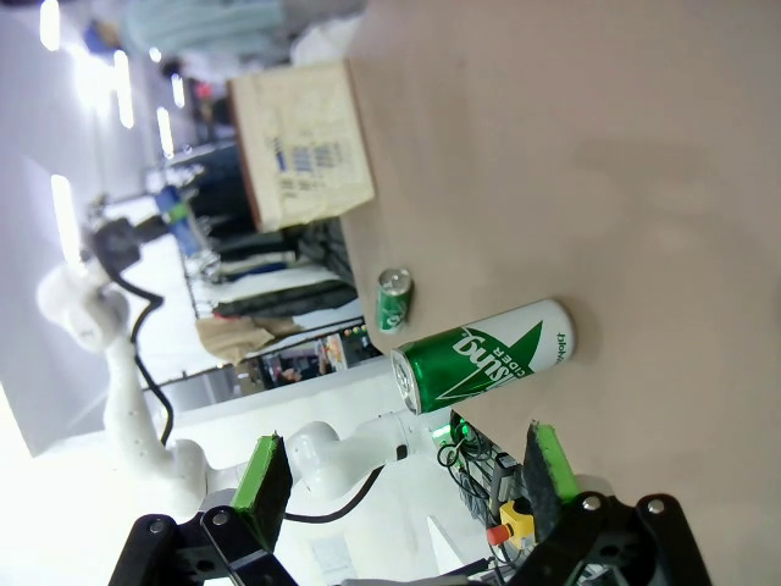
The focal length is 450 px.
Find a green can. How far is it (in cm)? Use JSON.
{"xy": [482, 357], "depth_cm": 29.2}
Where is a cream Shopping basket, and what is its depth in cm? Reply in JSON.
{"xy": [305, 151], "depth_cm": 68.9}
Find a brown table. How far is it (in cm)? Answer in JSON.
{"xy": [585, 134], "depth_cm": 25.2}
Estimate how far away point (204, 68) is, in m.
2.982
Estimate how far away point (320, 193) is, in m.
0.717
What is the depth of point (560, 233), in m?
0.309
